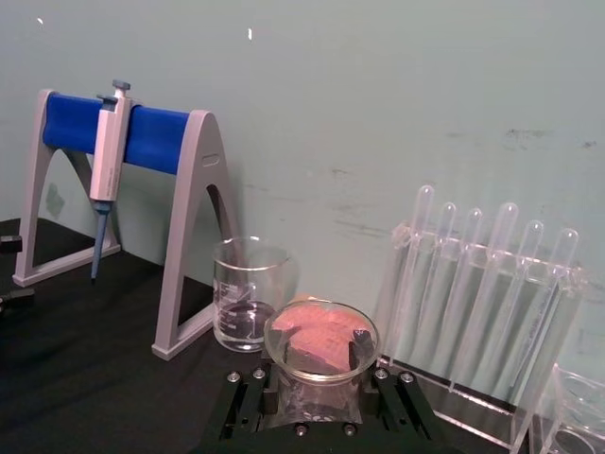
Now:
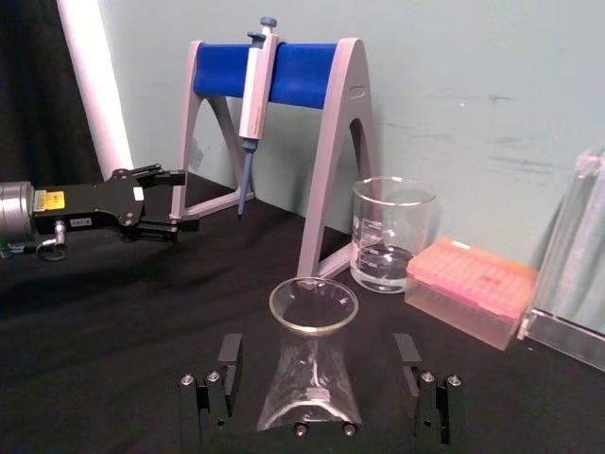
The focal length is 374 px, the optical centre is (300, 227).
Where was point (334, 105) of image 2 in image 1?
[186, 173]
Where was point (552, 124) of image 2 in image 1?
[379, 196]
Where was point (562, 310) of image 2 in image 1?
[398, 356]
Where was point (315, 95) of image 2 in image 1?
[170, 159]
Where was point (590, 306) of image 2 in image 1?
[419, 352]
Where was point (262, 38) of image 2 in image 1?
[113, 101]
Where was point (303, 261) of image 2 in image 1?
[161, 328]
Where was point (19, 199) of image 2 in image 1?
out of view
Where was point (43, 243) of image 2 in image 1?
out of view
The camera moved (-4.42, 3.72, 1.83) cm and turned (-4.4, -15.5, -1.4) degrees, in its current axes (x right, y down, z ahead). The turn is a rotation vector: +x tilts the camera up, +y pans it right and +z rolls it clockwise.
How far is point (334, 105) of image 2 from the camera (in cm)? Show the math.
In image 1: (186, 173)
Lens distortion: small
Without the rotation = (186, 173) rotated by (4.4, 15.5, 1.4) degrees = (291, 145)
Parallax in x = 291 - 334 = -43 px
Pixels from centre = 291 - 300 = -9 px
Depth = (focal length * move right - pixels from centre * move ahead) / parallax = (374 * (-4.42) - (-9) * 1.83) / (-43) = (-1653.08 - (-16.47)) / (-43) = -1636.61 / (-43) = 38.1 cm
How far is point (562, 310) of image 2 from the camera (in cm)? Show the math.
In image 1: (398, 356)
Lens distortion: small
Without the rotation = (398, 356) rotated by (4.4, 15.5, 1.4) degrees = (510, 341)
Parallax in x = 510 - 562 = -52 px
Pixels from centre = 510 - 300 = 210 px
Depth = (focal length * move right - pixels from centre * move ahead) / parallax = (374 * (-4.42) - 210 * 1.83) / (-52) = (-1653.08 - 384.3) / (-52) = -2037.38 / (-52) = 39.2 cm
